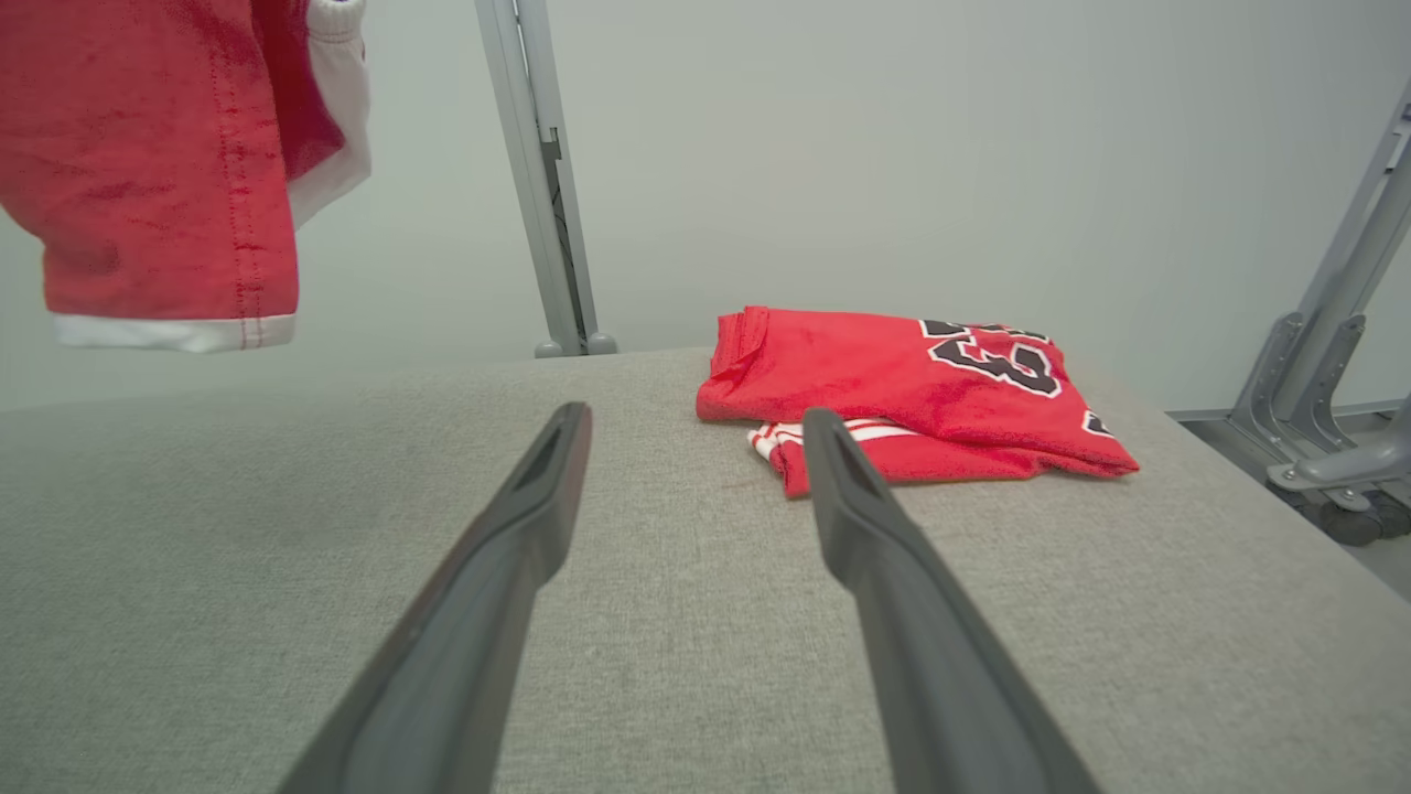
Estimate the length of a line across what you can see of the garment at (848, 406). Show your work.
True size ≈ 22.1 cm
Opposite edges: (697, 396), (1103, 424)
Apparent size = √((1103 - 697)² + (424 - 396)²) = 407 px
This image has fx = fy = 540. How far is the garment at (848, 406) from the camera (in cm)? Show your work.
Distance = focal length · true size / apparent size = 540 · 22.1 / 407 = 29.3 cm
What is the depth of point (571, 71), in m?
0.558
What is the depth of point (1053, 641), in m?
0.196
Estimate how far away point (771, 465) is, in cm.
28.3
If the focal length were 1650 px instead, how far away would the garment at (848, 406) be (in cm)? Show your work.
Distance = focal length · true size / apparent size = 1650 · 22.1 / 407 = 89.6 cm
